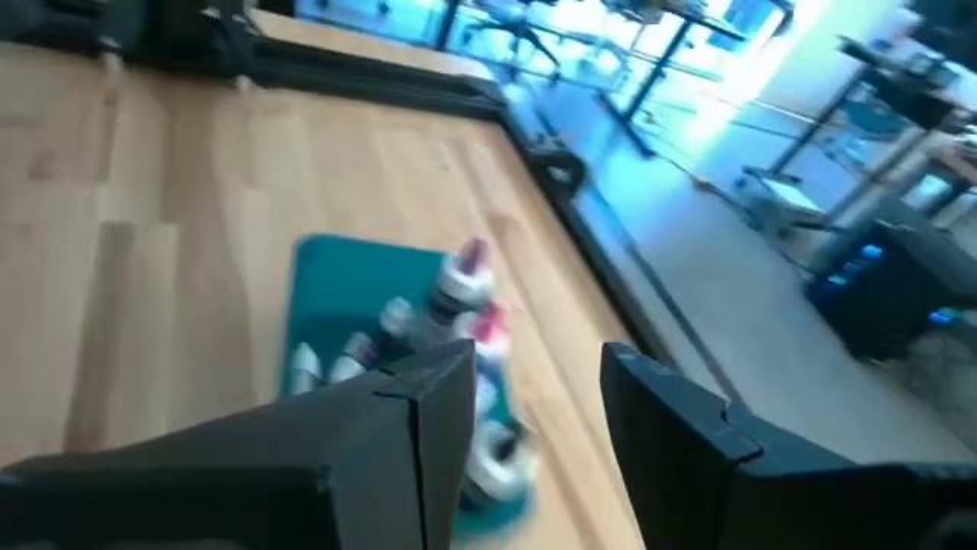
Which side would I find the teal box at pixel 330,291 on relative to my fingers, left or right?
Left.

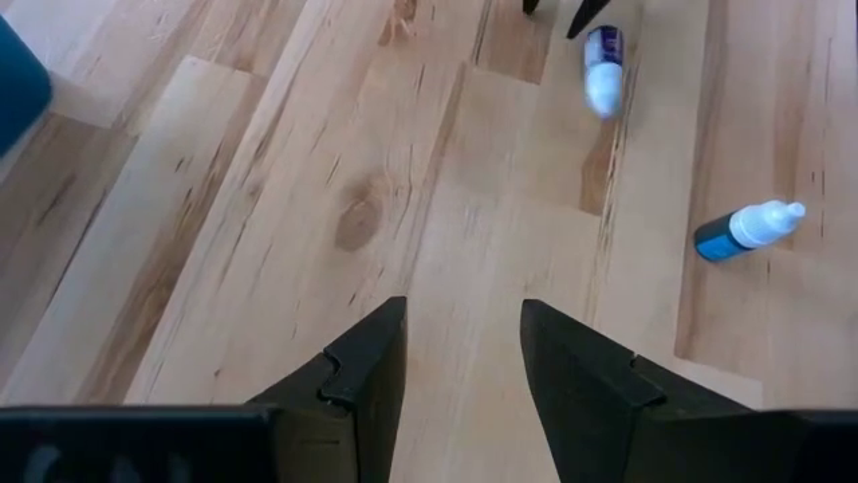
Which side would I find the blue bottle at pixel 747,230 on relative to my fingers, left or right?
Right.

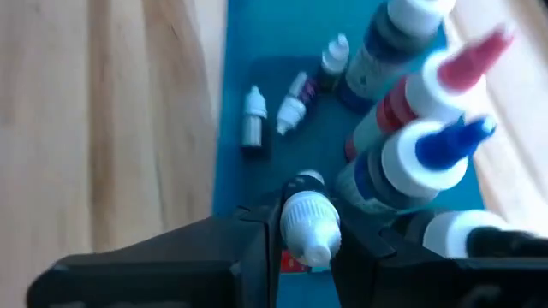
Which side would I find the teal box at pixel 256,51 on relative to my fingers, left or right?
Left.

